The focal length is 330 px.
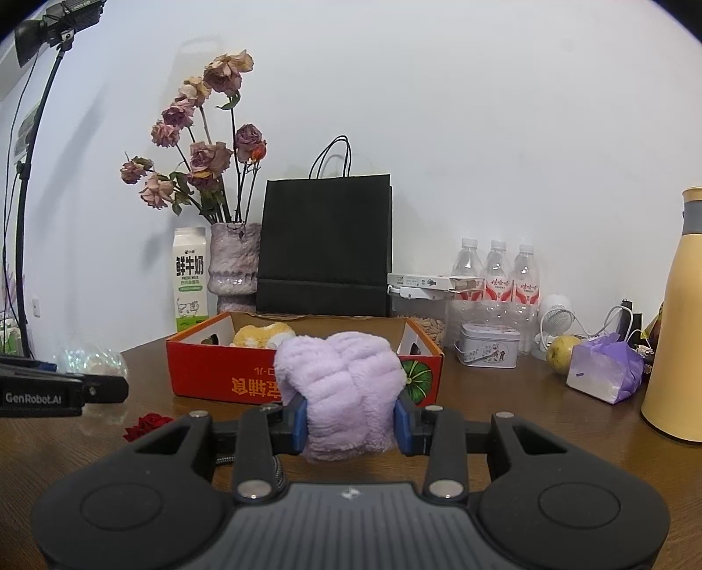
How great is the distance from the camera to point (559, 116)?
0.530 meters

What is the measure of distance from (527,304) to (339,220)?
39.2 cm

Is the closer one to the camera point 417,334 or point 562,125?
point 417,334

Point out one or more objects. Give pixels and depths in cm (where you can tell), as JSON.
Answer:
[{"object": "red fabric rose", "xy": [147, 425]}, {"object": "tin", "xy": [489, 349], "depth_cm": 51.9}, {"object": "yellow flask", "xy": [682, 325]}, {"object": "purple packet", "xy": [608, 373], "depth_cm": 35.4}, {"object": "fluffy purple band", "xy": [342, 386]}, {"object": "yellow fruit", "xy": [562, 353], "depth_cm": 45.4}]

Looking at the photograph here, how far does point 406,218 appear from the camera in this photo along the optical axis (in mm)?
648

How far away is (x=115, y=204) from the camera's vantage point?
80.1 centimetres

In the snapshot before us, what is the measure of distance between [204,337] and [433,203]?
19.78 inches

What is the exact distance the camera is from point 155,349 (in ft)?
1.755

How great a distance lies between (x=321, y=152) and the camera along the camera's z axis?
0.646 metres

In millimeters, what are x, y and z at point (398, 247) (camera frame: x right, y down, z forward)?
(97, -142, 661)

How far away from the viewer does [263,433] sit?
81 mm

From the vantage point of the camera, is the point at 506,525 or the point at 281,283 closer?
the point at 506,525

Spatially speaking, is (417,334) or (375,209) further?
(375,209)

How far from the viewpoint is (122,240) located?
812 millimetres

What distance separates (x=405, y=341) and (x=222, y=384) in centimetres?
30.9

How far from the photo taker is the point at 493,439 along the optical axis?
8.3 centimetres

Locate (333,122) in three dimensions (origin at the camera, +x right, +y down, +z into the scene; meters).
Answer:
(-0.041, -0.436, 0.641)

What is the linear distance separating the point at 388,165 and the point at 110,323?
0.974 meters
